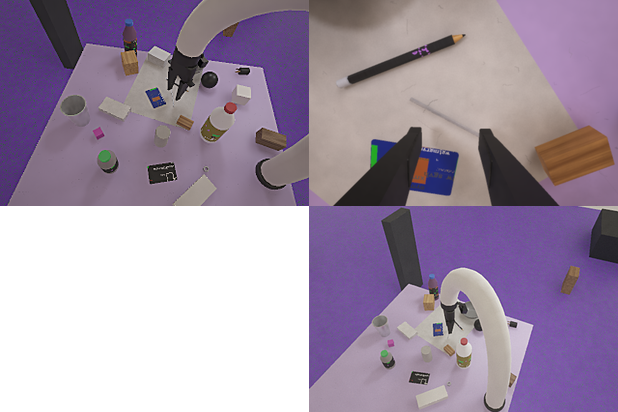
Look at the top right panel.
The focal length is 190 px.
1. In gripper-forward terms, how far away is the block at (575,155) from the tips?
0.8 centimetres.
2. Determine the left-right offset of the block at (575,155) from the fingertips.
Right 10.5 centimetres.
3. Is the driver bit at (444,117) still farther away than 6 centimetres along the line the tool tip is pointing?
No.
